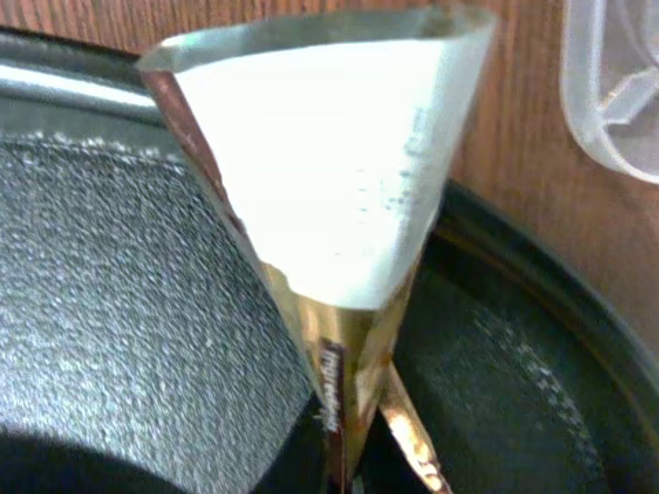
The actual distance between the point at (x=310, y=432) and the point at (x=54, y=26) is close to 7.9 centimetres.
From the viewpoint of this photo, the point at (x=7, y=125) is 7.7 centimetres away.
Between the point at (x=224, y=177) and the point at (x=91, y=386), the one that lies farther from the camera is the point at (x=91, y=386).
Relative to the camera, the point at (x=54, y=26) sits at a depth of 7.5 centimetres.
